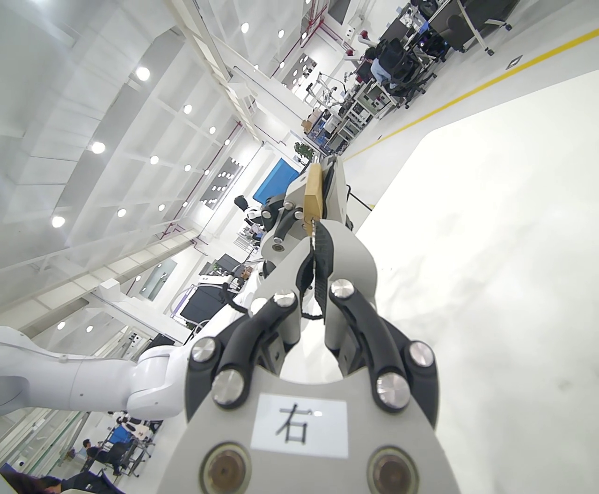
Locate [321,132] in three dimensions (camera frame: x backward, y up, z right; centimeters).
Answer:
(-524.5, 242.3, 43.5)

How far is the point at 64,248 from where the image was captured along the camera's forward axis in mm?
3352

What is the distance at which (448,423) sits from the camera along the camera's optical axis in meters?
0.17

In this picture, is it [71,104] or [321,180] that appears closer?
[321,180]

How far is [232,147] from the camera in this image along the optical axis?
614.4cm

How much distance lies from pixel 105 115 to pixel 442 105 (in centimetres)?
431.6

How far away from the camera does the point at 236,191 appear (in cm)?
606.6

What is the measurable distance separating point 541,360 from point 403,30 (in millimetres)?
5124

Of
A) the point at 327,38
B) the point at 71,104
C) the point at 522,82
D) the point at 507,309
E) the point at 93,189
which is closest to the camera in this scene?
the point at 507,309

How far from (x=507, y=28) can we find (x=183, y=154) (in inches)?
224.33

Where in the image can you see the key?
(310, 228)

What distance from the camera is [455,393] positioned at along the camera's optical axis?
0.18 m

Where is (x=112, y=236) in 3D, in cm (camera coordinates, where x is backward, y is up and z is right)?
(-427.8, -0.4, -382.5)

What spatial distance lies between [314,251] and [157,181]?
18.621 ft

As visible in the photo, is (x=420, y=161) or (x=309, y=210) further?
(x=420, y=161)

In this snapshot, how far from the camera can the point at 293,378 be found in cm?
44.7

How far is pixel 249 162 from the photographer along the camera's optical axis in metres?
6.17

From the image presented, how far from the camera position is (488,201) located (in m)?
0.27
